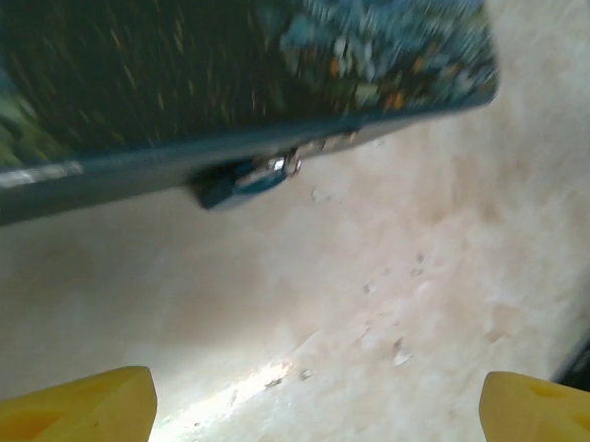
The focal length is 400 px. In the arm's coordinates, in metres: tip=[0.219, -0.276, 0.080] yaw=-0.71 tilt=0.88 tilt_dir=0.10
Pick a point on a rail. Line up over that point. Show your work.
Rail: pixel (588, 350)
Spot straight below the gripper: (199, 356)
Gap right in the picture ≈ 0.382 m
Gap up in the picture ≈ -0.025 m
Picture right, in the arm's axes = (cos(yaw), sin(yaw)) = (cos(-0.71), sin(-0.71)) = (0.758, -0.652)
Picture up, in the arm's axes = (-sin(yaw), cos(yaw)) = (0.652, 0.758)
Move = gap right × picture right + gap up × picture up = 0.382 × (0.758, -0.652) + (-0.025) × (0.652, 0.758) = (0.273, -0.268) m
New position = tip + move = (0.219, -0.276) + (0.273, -0.268) = (0.492, -0.544) m
Length of the move = √(0.273² + (-0.268)²) = 0.383 m
Already lined up (within 0.02 m)? 0.383 ≥ 0.02, so no
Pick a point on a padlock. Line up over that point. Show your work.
Padlock: pixel (246, 180)
Spot straight below the gripper: (199, 356)
Gap right in the picture ≈ -0.001 m
Gap up in the picture ≈ 0.058 m
Picture right, in the arm's axes = (cos(yaw), sin(yaw)) = (cos(-0.71), sin(-0.71)) = (0.758, -0.652)
Picture up, in the arm's axes = (-sin(yaw), cos(yaw)) = (0.652, 0.758)
Move = gap right × picture right + gap up × picture up = -0.001 × (0.758, -0.652) + 0.058 × (0.652, 0.758) = (0.037, 0.045) m
New position = tip + move = (0.219, -0.276) + (0.037, 0.045) = (0.256, -0.231) m
Length of the move = √(0.037² + 0.045²) = 0.058 m
Already lined up (within 0.02 m)? 0.058 ≥ 0.02, so no
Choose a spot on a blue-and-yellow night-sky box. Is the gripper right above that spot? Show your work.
Blue-and-yellow night-sky box: pixel (201, 68)
Spot straight below the gripper: (199, 356)
Gap right in the picture ≈ -0.035 m
Gap up in the picture ≈ 0.065 m
Picture right, in the arm's axes = (cos(yaw), sin(yaw)) = (cos(-0.71), sin(-0.71)) = (0.758, -0.652)
Picture up, in the arm's axes = (-sin(yaw), cos(yaw)) = (0.652, 0.758)
Move = gap right × picture right + gap up × picture up = -0.035 × (0.758, -0.652) + 0.065 × (0.652, 0.758) = (0.016, 0.072) m
New position = tip + move = (0.219, -0.276) + (0.016, 0.072) = (0.235, -0.204) m
Length of the move = √(0.016² + 0.072²) = 0.074 m
Lined up (within 0.02 m)? 0.074 ≥ 0.02, so no
